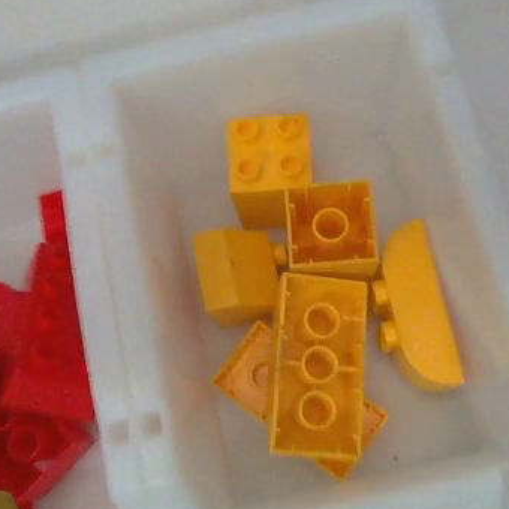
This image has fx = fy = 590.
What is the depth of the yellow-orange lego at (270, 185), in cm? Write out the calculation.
Actual size ≈ 4.3 cm
Edges: (267, 115), (273, 226)
Size in the image = √((273 - 267)² + (226 - 115)²) = 111 px
Depth = focal length × actual size / size in the image = 590 × 4.3 / 111 = 22.9 cm
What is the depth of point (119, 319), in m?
0.173
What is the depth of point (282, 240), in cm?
24.6
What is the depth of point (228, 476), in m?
0.231
